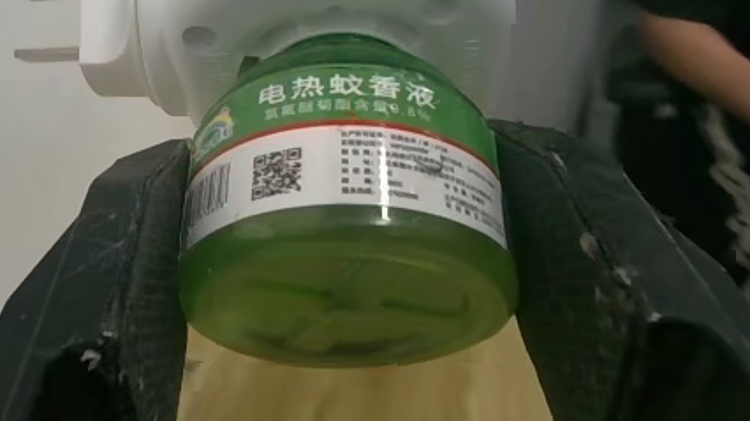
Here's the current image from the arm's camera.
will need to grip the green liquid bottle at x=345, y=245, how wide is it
Approximately 1.4 inches

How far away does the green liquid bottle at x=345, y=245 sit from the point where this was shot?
Approximately 2.8 inches

